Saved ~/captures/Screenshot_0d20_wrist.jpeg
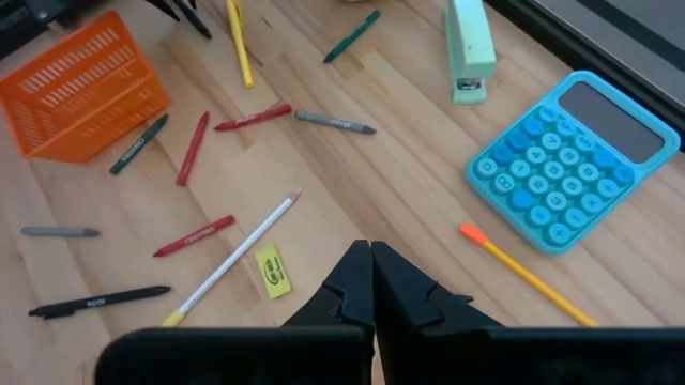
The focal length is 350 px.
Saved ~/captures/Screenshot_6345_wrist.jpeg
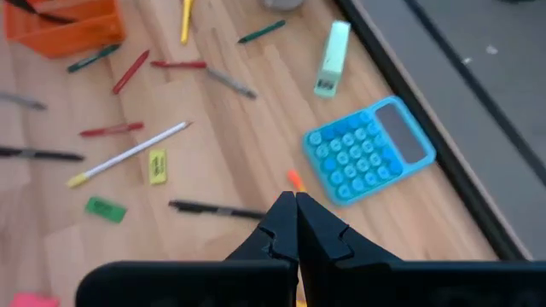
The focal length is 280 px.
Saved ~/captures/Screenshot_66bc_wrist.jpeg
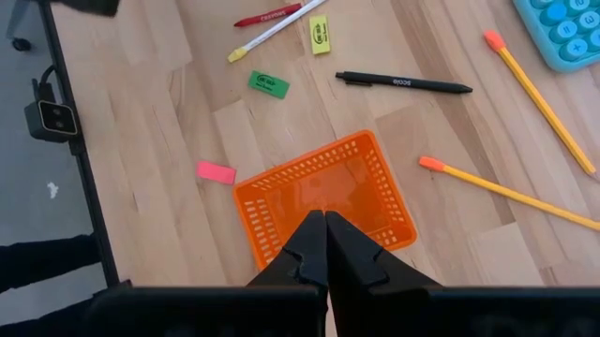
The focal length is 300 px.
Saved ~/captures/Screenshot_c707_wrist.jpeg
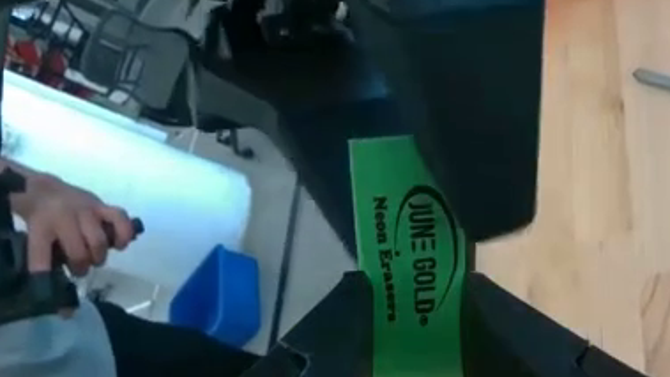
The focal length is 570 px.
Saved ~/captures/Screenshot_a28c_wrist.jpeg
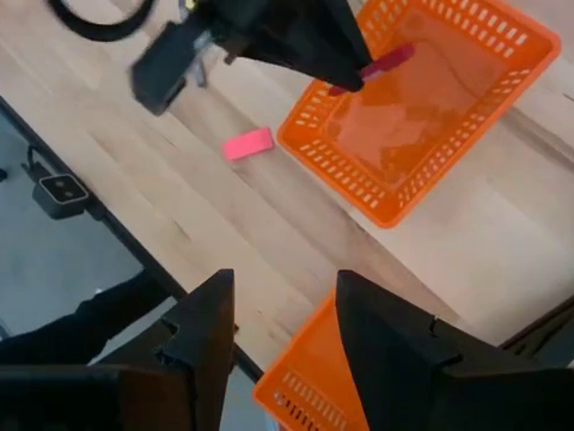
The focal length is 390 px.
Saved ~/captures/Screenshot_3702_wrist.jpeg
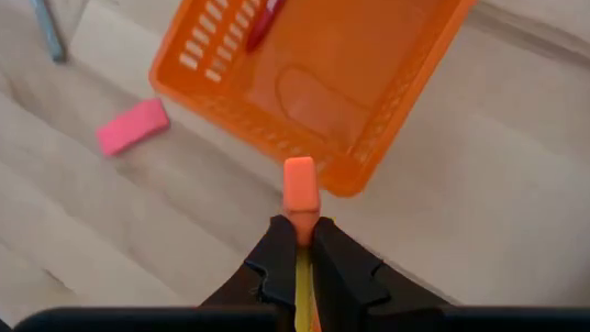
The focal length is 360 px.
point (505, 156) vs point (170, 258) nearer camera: point (505, 156)
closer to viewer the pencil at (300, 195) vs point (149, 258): pencil at (300, 195)
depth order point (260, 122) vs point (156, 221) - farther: point (156, 221)
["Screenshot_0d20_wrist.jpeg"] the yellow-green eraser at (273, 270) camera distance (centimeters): 32
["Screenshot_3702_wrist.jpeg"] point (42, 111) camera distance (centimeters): 24
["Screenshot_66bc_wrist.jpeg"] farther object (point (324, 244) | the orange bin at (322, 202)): orange bin at (322, 202)
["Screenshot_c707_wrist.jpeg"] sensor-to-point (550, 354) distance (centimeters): 7
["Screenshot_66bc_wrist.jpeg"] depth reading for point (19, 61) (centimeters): 158
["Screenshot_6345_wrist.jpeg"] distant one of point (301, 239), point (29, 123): point (29, 123)
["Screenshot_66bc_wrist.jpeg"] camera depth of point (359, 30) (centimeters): 35
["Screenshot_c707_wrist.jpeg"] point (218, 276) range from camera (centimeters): 262
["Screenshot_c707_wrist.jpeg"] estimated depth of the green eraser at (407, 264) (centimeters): 10
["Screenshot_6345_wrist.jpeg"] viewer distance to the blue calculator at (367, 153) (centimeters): 37
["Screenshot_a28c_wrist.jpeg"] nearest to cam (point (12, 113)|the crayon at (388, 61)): crayon at (388, 61)
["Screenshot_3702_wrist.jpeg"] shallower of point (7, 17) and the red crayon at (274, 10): red crayon at (274, 10)
